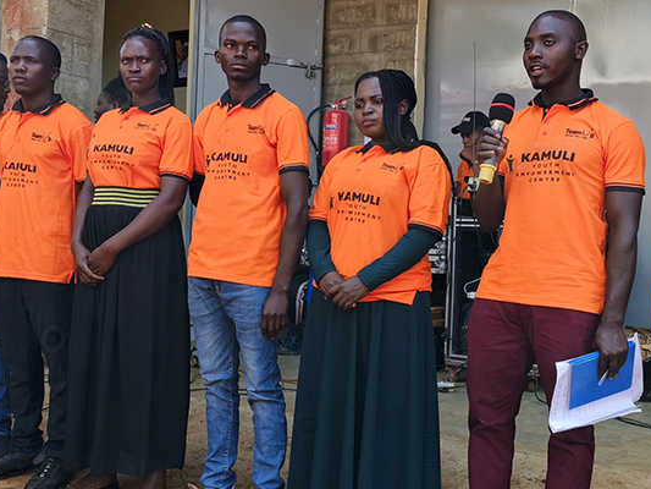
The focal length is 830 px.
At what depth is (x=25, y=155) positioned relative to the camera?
3731 millimetres

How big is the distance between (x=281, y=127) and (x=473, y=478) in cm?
148

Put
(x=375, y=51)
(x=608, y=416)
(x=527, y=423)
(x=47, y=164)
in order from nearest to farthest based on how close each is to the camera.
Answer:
(x=608, y=416) < (x=47, y=164) < (x=527, y=423) < (x=375, y=51)

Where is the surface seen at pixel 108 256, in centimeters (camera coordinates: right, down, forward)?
(-85, 5, 331)

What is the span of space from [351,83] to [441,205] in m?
4.74

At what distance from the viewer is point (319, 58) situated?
7516mm

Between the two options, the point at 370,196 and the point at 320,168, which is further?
the point at 320,168

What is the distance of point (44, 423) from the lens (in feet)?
15.5

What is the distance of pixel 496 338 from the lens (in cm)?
275

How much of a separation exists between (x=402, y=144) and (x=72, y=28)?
13.8 ft

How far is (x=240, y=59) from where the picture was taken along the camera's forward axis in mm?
3318

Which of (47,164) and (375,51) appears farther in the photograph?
(375,51)

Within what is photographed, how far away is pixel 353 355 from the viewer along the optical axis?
9.69 feet

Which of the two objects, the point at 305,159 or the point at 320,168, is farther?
the point at 320,168

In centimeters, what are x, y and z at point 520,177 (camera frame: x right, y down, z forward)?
(65, -22, 276)

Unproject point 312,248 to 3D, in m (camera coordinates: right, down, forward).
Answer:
(-0.05, 0.02, 3.16)

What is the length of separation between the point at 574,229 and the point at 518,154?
33 centimetres

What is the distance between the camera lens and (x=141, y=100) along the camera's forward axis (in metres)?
3.50

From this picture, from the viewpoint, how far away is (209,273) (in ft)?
10.7

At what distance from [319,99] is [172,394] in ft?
15.0

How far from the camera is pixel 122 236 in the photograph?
329 cm

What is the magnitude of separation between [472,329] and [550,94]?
0.84 m

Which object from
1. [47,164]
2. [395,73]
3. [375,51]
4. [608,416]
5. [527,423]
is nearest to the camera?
[608,416]
